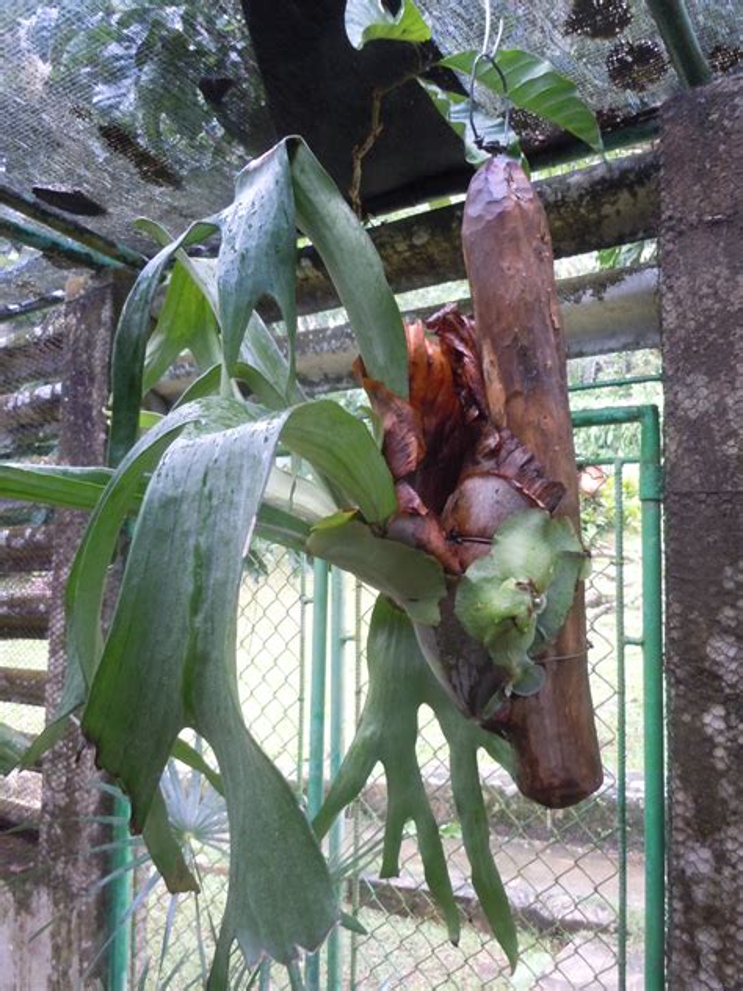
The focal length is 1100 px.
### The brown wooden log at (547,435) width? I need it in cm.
~9.5 cm

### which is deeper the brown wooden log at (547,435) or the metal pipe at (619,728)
the metal pipe

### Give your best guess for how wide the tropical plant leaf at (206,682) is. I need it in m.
~0.168 m

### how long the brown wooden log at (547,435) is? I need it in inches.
~32.5 in

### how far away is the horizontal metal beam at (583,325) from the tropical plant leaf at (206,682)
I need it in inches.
~58.9 in

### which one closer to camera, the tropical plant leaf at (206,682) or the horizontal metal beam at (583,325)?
the tropical plant leaf

